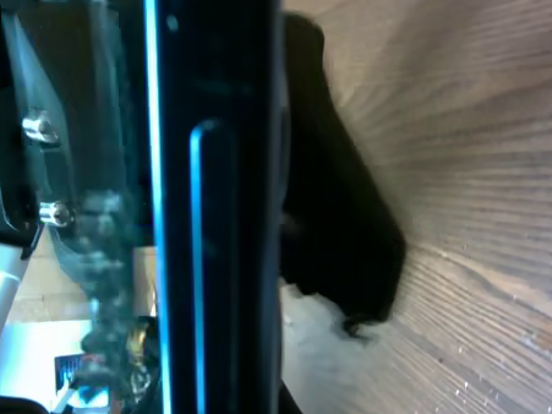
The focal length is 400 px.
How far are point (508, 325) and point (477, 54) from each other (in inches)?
6.77

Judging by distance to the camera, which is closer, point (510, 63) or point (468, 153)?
point (510, 63)

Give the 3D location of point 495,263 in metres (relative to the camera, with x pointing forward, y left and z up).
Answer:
(0.263, -0.136, -0.036)

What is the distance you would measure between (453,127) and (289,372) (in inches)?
14.39

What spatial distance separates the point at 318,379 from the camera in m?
0.450

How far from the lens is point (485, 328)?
27.0 cm

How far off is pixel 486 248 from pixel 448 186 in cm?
4.9

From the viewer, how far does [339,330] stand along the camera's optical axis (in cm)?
41.4

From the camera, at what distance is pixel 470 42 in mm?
277

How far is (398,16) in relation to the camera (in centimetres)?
33.6

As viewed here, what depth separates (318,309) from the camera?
1.481ft

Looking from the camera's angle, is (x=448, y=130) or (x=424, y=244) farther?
(x=424, y=244)

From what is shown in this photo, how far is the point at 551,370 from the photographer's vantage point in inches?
9.26

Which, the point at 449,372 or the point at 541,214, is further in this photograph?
the point at 449,372

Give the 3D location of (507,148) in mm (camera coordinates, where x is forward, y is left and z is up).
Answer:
(256, -139, 35)

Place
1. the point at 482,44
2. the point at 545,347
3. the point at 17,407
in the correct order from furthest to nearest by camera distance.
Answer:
the point at 17,407
the point at 482,44
the point at 545,347

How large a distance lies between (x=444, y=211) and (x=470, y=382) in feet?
0.382

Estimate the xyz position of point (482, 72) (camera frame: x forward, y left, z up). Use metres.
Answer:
(0.270, -0.132, 0.086)

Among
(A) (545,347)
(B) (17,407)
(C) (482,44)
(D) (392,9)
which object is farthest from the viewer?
(D) (392,9)

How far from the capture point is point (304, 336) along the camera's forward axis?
48.0 centimetres

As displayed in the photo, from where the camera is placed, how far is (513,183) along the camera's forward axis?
25.3 cm

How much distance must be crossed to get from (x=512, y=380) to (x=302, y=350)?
26.4 centimetres

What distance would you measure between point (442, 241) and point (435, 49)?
140 millimetres
